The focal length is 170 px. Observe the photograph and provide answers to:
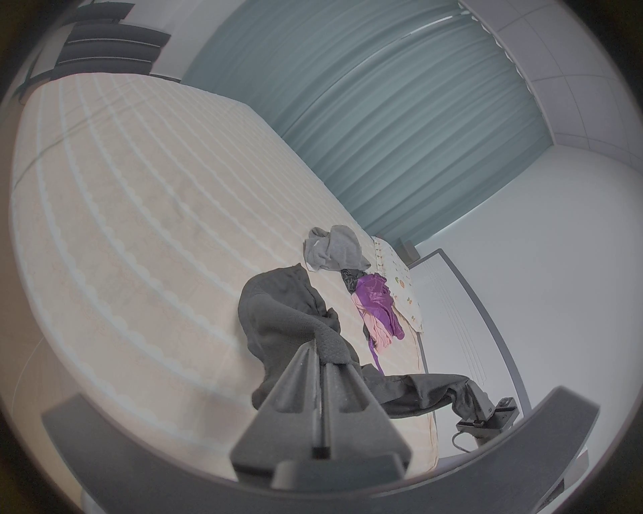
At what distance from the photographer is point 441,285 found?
42.74 inches

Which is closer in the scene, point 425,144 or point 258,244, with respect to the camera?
point 258,244

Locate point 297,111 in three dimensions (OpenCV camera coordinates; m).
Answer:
(-0.205, -1.284, 1.241)

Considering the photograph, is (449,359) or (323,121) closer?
(449,359)

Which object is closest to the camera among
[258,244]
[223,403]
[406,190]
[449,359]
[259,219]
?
[223,403]

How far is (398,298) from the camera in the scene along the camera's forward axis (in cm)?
88.8

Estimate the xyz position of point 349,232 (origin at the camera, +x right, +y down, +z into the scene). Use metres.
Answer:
(0.099, -0.088, 0.595)

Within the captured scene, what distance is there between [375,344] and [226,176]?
0.706 meters

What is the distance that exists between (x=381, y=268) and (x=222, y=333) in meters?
0.970

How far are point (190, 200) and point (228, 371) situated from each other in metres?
0.332

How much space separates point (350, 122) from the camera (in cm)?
123.3

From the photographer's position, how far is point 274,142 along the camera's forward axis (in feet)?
3.105

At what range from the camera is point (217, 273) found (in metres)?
0.278

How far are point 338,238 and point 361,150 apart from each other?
3.957ft

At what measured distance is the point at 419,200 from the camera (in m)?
1.464

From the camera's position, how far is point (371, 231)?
171.6cm

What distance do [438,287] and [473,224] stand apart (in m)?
0.762

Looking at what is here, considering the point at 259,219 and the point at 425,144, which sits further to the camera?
the point at 425,144

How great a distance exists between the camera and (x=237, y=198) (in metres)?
0.421

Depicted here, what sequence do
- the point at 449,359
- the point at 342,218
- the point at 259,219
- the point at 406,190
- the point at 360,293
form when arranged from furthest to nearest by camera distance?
1. the point at 406,190
2. the point at 342,218
3. the point at 449,359
4. the point at 360,293
5. the point at 259,219

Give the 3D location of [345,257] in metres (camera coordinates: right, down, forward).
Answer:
(0.084, 0.000, 0.581)

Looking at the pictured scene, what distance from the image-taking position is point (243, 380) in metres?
0.212

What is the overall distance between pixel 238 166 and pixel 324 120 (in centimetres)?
120.1
